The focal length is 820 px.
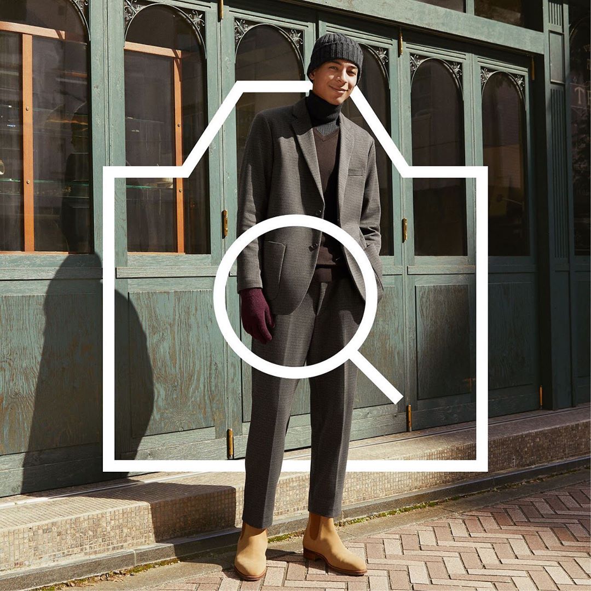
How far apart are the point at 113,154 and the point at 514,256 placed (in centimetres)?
310

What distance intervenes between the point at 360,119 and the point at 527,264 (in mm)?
1764

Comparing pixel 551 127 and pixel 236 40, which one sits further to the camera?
pixel 551 127

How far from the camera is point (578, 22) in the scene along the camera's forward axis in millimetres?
6203

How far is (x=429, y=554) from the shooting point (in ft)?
12.1

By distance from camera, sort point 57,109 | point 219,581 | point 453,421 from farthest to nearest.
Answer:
point 453,421 → point 57,109 → point 219,581

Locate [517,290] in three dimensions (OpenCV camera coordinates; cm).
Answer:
(159, -4, 585)

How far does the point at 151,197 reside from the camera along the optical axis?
4258 millimetres

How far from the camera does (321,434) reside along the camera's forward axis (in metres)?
3.49

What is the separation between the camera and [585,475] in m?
5.18

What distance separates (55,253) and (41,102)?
2.38 feet

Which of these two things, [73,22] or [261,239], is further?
[73,22]

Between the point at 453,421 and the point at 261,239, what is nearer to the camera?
the point at 261,239

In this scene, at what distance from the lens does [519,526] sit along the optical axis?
412 centimetres

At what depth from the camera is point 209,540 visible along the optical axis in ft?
12.1

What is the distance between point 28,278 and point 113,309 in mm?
410

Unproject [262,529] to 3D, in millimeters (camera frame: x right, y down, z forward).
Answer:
(-137, 988, 3447)

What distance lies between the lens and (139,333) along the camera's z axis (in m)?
4.11

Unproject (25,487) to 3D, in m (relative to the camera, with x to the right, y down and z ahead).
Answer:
(-1.25, 0.89, 3.78)

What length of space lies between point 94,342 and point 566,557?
7.93ft

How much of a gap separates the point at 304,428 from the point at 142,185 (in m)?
1.66

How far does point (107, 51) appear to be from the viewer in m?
4.02

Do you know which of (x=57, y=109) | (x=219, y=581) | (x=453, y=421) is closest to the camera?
(x=219, y=581)
